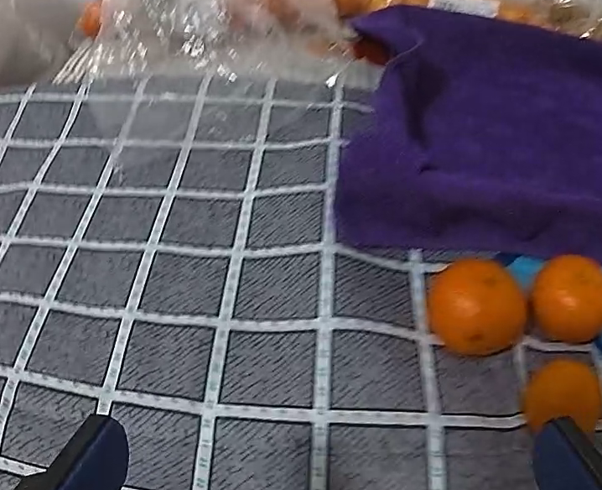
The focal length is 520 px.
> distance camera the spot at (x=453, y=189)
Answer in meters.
0.223 m
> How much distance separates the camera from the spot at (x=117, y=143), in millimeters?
298 mm
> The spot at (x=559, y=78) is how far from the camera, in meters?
0.346 m
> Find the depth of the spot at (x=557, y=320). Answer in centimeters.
20.3 cm
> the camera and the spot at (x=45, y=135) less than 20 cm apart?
no
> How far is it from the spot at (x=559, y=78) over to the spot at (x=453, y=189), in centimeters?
20.6 cm
